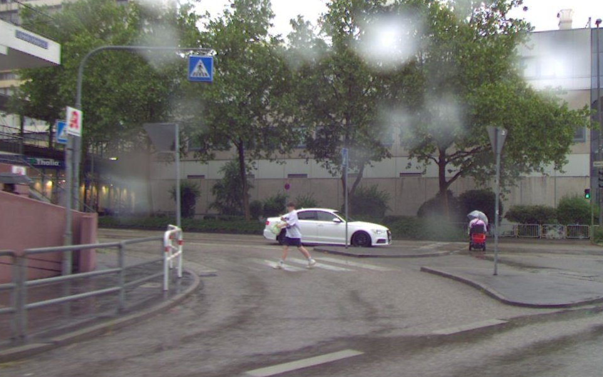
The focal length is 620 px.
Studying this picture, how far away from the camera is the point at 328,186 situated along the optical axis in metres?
51.8

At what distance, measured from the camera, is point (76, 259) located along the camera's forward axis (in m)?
13.1

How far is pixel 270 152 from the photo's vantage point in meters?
44.3

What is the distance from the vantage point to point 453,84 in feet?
106

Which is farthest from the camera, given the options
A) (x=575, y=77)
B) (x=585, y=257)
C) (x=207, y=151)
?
(x=207, y=151)

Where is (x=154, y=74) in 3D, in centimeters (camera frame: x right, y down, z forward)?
(-901, -669, 3804)

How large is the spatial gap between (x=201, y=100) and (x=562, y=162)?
22223 mm

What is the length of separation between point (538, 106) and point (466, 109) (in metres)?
7.80

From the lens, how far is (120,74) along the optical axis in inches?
1661

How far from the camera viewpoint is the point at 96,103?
3858cm

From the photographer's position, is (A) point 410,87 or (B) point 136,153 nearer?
(A) point 410,87

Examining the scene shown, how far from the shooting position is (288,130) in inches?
1441

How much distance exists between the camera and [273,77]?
125 feet

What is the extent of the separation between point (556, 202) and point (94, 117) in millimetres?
33596

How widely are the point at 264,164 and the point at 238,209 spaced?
5.85m

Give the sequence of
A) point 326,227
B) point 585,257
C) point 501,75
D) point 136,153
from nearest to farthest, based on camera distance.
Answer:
point 585,257 → point 326,227 → point 501,75 → point 136,153

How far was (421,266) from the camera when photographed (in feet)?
50.6

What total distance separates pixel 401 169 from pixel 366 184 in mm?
3047

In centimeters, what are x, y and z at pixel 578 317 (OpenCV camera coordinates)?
(401, 179, 899)

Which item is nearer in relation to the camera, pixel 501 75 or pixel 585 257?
pixel 585 257

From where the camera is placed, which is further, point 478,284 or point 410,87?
point 410,87

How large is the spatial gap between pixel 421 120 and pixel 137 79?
1710 centimetres

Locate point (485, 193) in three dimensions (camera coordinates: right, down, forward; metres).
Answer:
(12.61, 0.35, 42.71)
